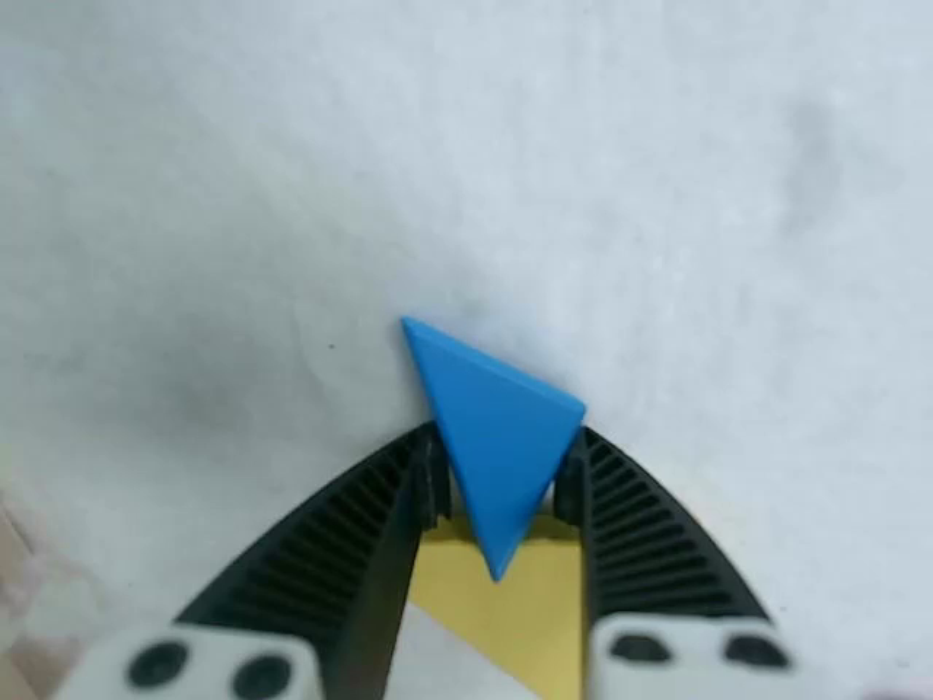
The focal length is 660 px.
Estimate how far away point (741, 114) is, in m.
0.098
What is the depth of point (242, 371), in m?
0.116
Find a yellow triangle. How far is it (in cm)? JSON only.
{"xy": [522, 620], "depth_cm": 12.9}
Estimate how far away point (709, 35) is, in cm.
9.4
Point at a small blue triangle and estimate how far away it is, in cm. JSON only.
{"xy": [510, 426], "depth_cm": 11.4}
